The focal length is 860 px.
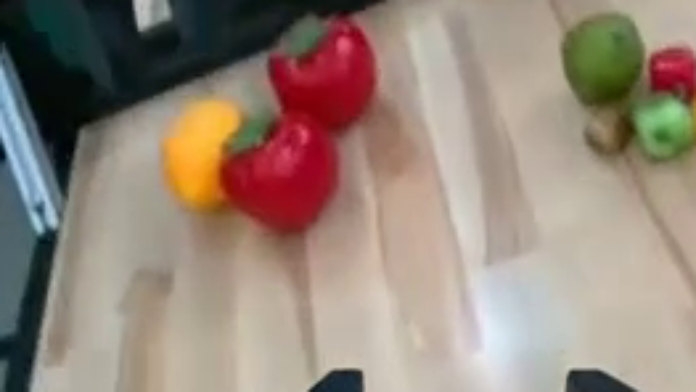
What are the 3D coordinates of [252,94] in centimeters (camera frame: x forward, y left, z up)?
(64.6, 6.8, 7.3)

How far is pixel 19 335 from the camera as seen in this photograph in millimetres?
566

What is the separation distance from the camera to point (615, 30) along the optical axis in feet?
1.51

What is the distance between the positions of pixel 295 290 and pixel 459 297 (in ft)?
0.34

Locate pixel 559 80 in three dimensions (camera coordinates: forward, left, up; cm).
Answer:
(51.9, -12.8, 6.9)

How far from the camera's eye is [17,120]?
0.64 metres

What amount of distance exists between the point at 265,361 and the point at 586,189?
0.20 meters

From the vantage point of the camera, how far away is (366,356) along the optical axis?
43.7 centimetres

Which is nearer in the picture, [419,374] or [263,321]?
[419,374]

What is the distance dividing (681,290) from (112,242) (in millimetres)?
373

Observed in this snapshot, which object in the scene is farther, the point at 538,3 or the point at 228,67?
the point at 228,67

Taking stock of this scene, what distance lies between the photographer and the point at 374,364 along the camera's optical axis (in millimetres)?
432

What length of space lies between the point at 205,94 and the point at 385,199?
0.22 meters

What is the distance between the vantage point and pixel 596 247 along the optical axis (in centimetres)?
42.4

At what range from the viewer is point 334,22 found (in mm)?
554

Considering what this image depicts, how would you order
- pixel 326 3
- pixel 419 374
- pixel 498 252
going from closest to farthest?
pixel 419 374
pixel 498 252
pixel 326 3

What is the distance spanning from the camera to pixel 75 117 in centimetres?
70.9

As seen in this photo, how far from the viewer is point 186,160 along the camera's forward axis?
535 mm

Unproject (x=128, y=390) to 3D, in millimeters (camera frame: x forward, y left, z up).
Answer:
(490, 124, -111)

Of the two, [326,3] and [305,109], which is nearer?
[305,109]

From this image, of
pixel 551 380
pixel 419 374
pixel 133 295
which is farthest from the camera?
pixel 133 295

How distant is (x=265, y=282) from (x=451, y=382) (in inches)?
5.64

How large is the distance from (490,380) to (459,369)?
0.058ft
